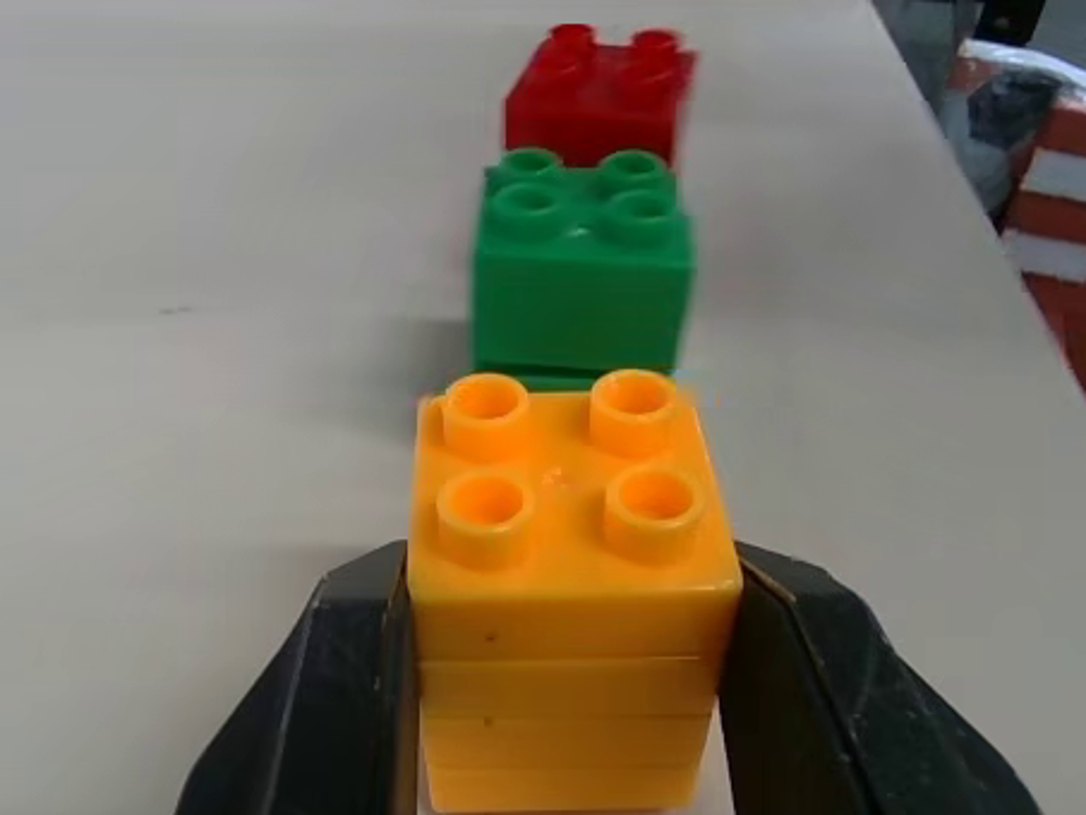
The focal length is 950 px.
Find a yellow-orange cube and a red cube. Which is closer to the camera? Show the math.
Yellow-orange cube: pixel (566, 581), depth ≈ 8.7 cm
Red cube: pixel (602, 92), depth ≈ 16.7 cm
Comparison: 8.7 < 16.7
Answer: yellow-orange cube
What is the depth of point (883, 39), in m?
0.280
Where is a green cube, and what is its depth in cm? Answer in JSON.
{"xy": [581, 257], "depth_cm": 12.6}
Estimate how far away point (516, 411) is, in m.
0.098
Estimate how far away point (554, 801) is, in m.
0.101
